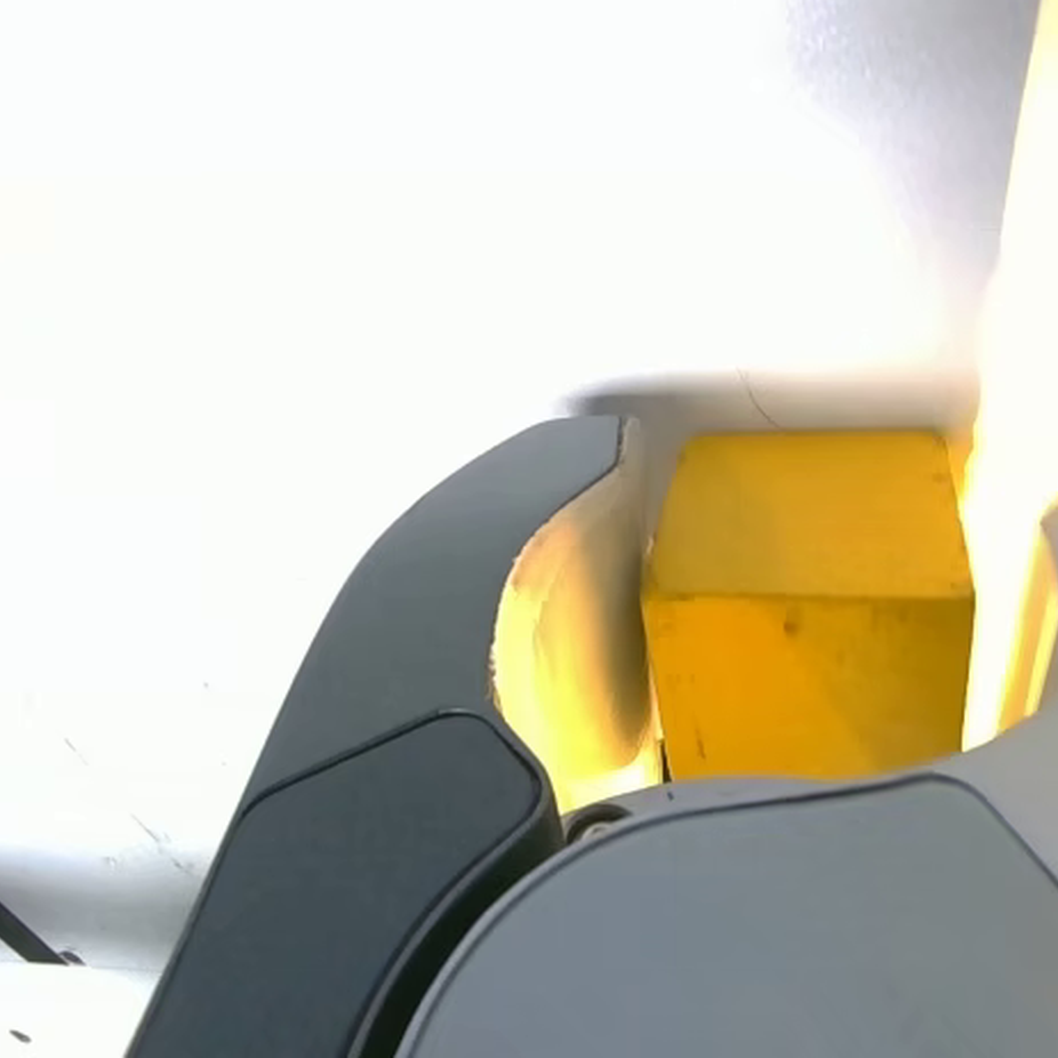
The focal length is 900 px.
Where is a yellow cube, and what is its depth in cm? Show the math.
Position in the image: (810, 595)
Edges: (643, 606), (972, 602)
Size in the image = sqrt((972 - 643)^2 + (606 - 602)^2) = 329 px
Physical size: about 3.9 cm
Distance = focal length * physical size / size in the image = 900 * 3.9 / 329 = 10.7 cm
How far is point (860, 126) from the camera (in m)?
0.11
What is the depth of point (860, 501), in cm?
12.1
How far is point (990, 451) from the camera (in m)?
0.14
